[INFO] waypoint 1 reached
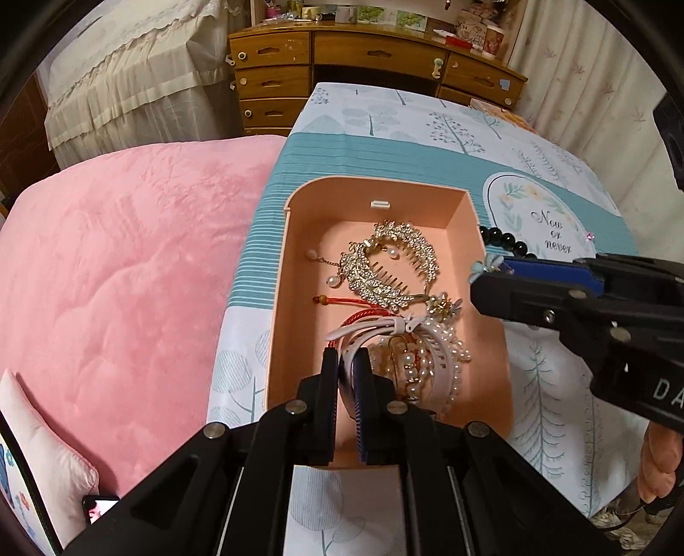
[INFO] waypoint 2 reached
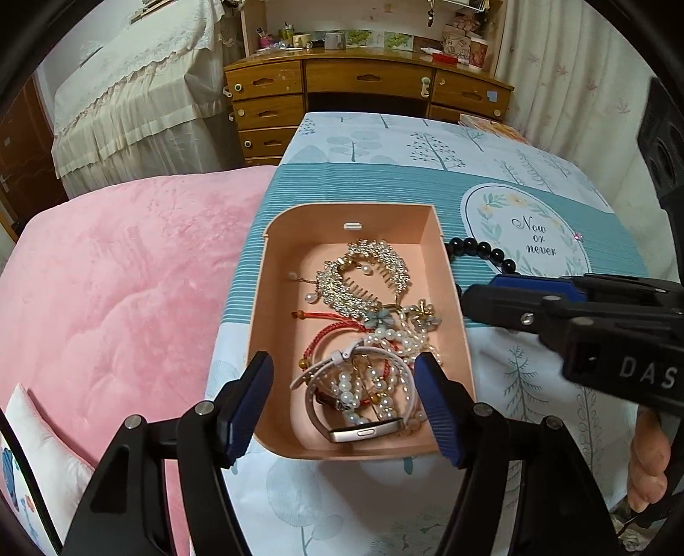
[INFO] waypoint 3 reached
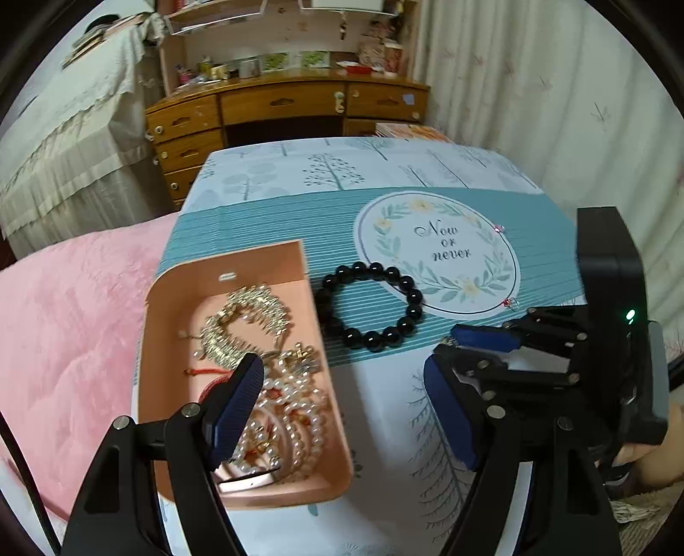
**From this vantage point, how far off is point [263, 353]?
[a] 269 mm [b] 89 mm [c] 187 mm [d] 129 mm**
c

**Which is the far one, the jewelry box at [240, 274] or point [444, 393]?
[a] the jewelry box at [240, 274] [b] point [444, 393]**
a

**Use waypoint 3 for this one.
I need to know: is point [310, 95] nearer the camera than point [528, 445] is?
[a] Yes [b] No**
b

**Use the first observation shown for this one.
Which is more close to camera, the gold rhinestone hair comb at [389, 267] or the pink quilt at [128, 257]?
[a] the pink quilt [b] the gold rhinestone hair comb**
b

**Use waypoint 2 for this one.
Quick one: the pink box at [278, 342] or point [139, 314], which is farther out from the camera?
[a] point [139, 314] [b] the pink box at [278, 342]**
a

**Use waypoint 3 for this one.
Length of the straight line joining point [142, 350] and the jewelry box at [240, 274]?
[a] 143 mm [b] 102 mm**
b

